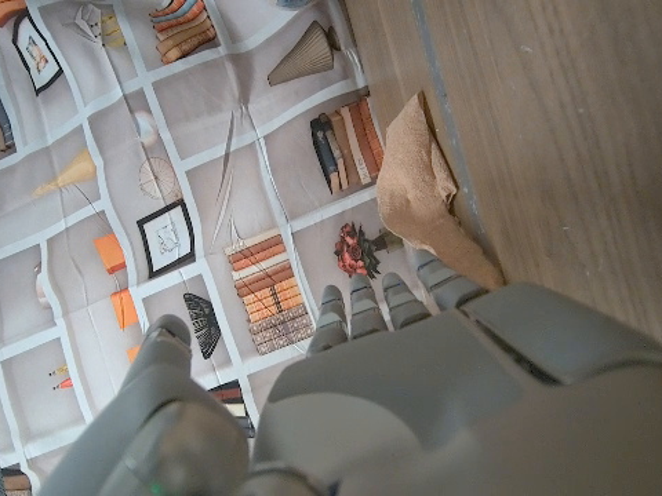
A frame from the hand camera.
### Which object lies further away from the lens, the spot at pixel <504, 188> or the spot at pixel <379, 138>?
the spot at pixel <379, 138>

### What depth does the camera see the spot at pixel <72, 29> at? (in millimetres)
528 mm

### Quick one: depth of the spot at pixel <556, 270>? (in millimetres)
174 mm

### Depth reading at the spot at pixel <533, 112>? (in millimetres)
161 mm

### Length of the straight line joining the spot at pixel <553, 197> and the spot at pixel <379, 138>? (in millimetres)
385 mm

### Compare the spot at pixel <385, 174> with the spot at pixel <553, 197>: which one is closer to the camera?
the spot at pixel <553, 197>

